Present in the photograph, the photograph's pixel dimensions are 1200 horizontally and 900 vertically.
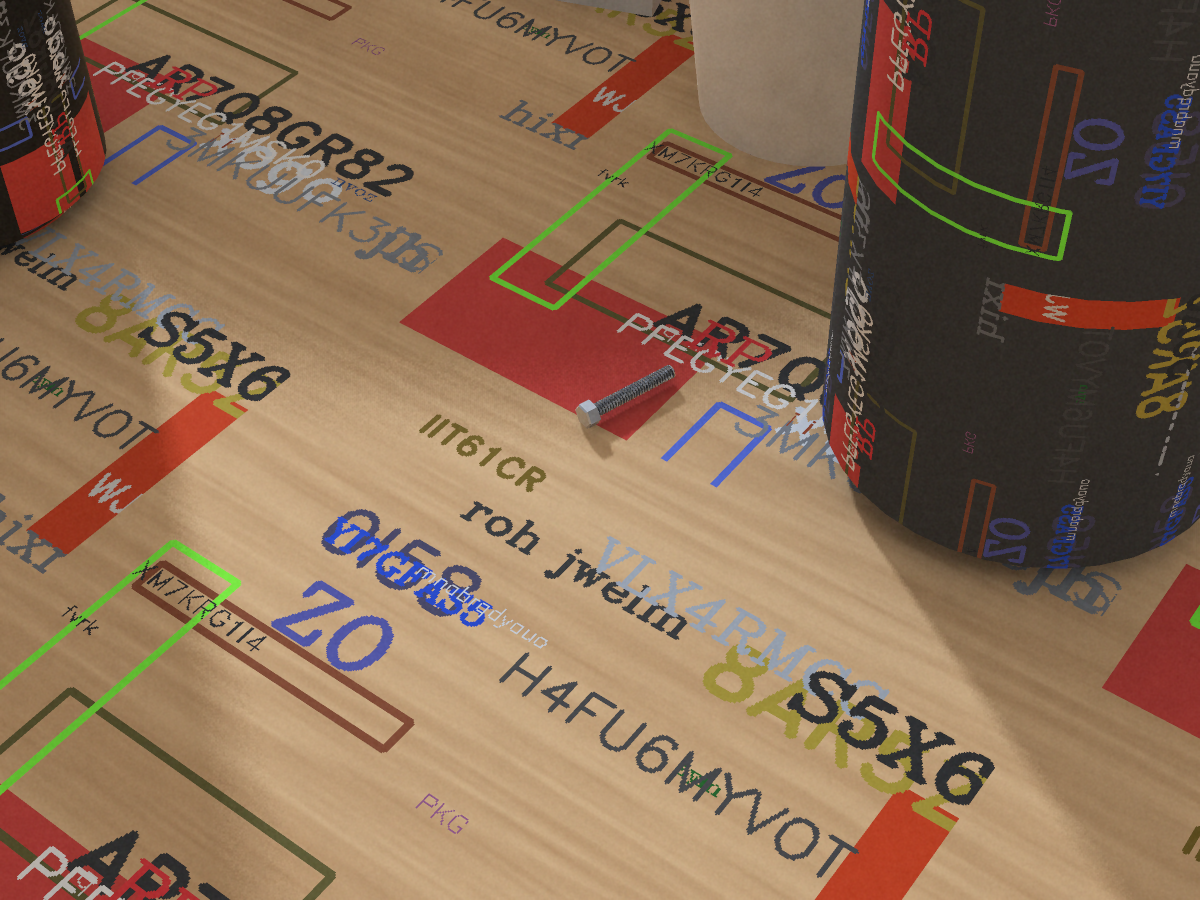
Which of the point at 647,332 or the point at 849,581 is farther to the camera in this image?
the point at 647,332

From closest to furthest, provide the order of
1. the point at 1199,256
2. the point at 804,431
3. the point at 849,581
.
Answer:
the point at 1199,256 → the point at 849,581 → the point at 804,431

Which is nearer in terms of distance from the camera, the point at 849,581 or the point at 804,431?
the point at 849,581

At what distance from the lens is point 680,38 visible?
45.3cm

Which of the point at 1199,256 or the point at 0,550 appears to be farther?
the point at 0,550

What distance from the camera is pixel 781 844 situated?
290mm

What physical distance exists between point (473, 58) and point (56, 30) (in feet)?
0.358

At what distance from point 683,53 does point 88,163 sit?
147 mm

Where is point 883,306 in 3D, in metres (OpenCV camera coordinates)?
(0.048, -0.024, 0.303)

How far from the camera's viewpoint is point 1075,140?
10.15 inches

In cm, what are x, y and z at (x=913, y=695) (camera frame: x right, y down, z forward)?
(5.4, 4.2, 31.0)

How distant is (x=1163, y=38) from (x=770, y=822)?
0.444ft

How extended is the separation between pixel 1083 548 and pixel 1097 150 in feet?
0.284

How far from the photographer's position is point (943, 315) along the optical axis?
0.292 m

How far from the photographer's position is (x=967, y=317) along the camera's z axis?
0.289 m

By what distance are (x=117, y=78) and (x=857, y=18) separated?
0.184 metres

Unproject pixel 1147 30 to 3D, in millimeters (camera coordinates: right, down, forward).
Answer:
(74, -57, 243)

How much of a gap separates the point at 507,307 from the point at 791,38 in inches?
3.33

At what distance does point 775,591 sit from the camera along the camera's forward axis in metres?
0.327

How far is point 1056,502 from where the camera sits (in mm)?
310

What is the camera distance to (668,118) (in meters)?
0.429

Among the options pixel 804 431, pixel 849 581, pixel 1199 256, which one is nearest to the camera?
pixel 1199 256

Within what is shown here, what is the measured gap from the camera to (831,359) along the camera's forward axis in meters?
0.335
